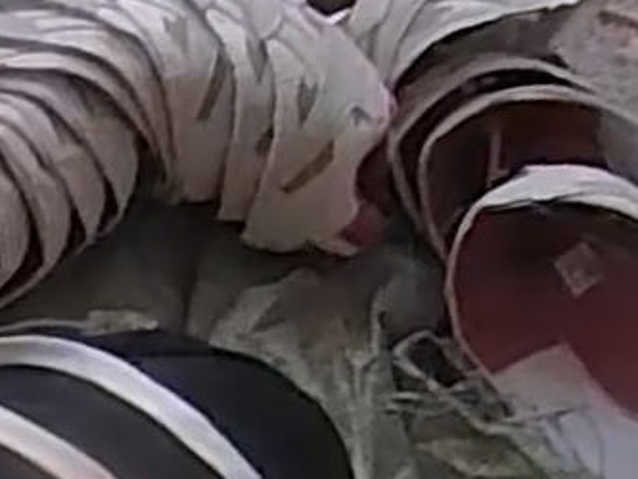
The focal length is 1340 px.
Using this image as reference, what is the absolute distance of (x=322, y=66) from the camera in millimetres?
722

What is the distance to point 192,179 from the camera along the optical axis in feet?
2.400

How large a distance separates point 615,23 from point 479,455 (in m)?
0.341

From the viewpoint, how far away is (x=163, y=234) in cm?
78.2

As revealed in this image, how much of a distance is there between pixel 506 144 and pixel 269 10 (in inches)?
5.98

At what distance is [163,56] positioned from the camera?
0.691m

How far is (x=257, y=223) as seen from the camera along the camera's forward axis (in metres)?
0.747

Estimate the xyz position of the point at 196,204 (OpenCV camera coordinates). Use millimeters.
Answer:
(-70, -20, 765)

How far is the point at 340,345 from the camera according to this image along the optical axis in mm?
740

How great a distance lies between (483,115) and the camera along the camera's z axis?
2.495 feet

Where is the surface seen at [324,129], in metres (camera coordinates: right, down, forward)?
(0.003, -0.058, 0.711)

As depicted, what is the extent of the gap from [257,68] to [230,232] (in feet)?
0.391

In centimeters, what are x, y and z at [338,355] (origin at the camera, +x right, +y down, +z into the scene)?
(0.9, 6.2, 73.8)

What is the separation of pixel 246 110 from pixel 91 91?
81 mm

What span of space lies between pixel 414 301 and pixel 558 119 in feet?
0.419

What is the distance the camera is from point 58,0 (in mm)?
722

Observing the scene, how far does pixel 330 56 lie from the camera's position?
0.731 metres
